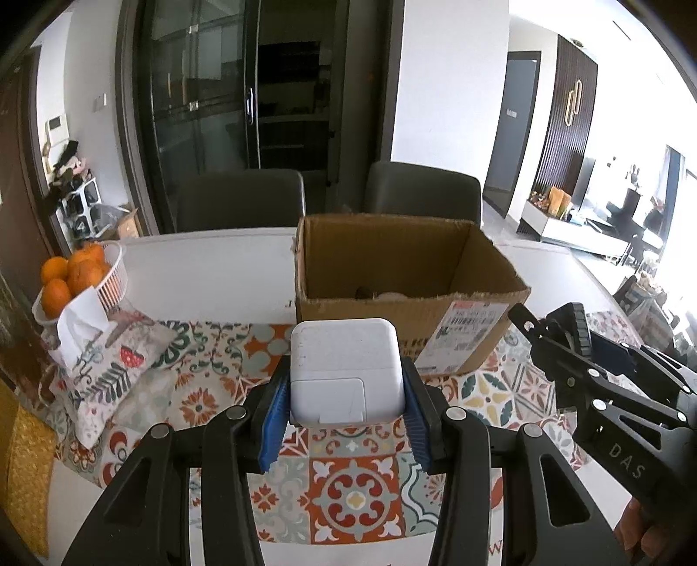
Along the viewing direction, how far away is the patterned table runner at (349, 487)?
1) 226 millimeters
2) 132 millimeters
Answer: 1
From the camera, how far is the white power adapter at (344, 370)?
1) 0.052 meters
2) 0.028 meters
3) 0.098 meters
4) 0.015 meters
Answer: 3
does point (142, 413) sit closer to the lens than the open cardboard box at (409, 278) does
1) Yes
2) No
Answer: 1
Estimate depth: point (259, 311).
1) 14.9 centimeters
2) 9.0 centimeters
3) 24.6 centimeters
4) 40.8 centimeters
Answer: 4
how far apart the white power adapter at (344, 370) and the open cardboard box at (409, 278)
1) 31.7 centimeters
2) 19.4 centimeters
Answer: 1
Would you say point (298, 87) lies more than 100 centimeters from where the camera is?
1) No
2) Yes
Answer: 2
